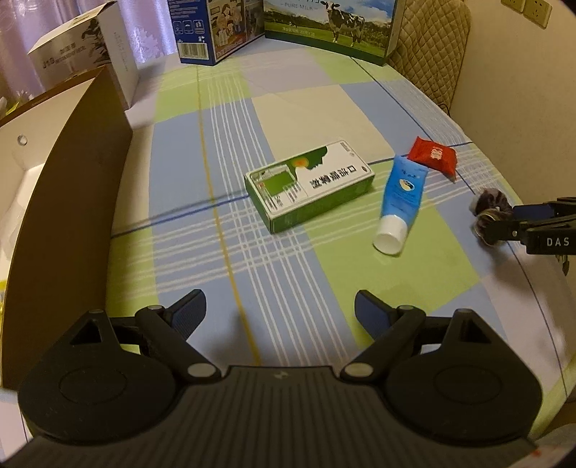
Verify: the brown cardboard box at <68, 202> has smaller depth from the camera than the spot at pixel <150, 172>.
Yes.
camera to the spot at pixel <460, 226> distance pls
The camera is separated from the spot at pixel <460, 226> by 0.244 m.
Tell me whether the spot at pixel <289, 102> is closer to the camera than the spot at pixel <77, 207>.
No.
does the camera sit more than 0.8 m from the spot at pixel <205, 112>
No.
